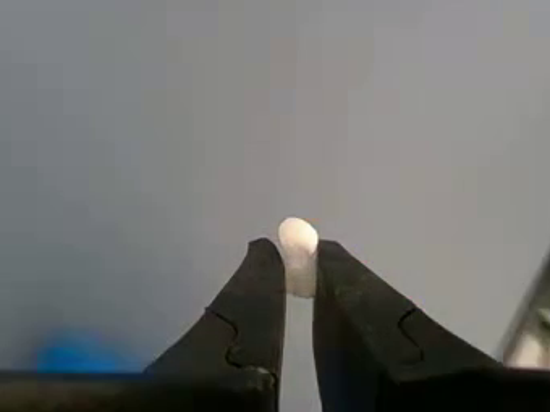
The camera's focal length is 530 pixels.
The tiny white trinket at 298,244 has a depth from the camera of 0.102 m.
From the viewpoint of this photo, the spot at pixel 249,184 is 0.223 m away.
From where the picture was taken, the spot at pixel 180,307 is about 0.217 m away.
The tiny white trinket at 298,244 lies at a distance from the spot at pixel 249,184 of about 0.123 m.
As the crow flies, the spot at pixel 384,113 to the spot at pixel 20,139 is 0.168 m.
